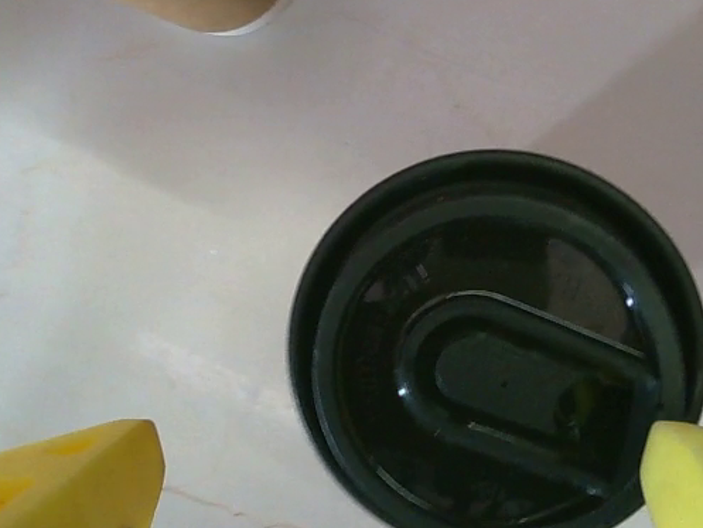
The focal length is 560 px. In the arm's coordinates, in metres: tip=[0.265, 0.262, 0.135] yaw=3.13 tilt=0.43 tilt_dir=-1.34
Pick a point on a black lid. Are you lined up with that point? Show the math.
Black lid: pixel (497, 351)
Spot straight below the gripper: (414, 405)
Error right in the picture ≈ 0.017 m
Error up in the picture ≈ 0.011 m
Picture right, in the arm's axes = (cos(yaw), sin(yaw)) = (cos(3.13), sin(3.13)) = (-1.000, 0.012)
Picture up, in the arm's axes = (-sin(yaw), cos(yaw)) = (-0.012, -1.000)
Move = error right × picture right + error up × picture up = 0.017 × (-1.000, 0.012) + 0.011 × (-0.012, -1.000) = (-0.017, -0.011) m
Goal = tip + move = (0.265, 0.262) + (-0.017, -0.011) = (0.248, 0.251) m
Length of the move = √((-0.017)² + (-0.011)²) = 0.02025 m
Lined up (within 0.02 m)? 0.02025 ≥ 0.02, so no
